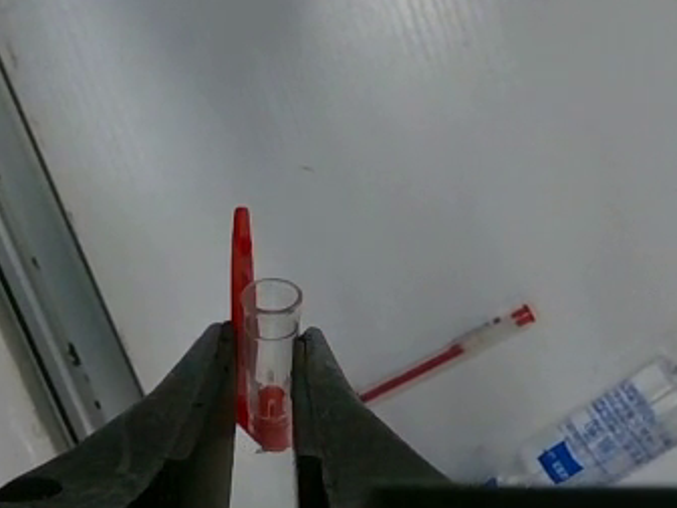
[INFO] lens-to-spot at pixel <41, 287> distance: 37 centimeters
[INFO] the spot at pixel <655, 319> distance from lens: 34 centimeters
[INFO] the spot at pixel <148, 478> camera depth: 8 centimeters
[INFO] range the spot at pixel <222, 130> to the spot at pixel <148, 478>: 27 centimeters
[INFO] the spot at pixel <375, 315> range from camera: 35 centimeters
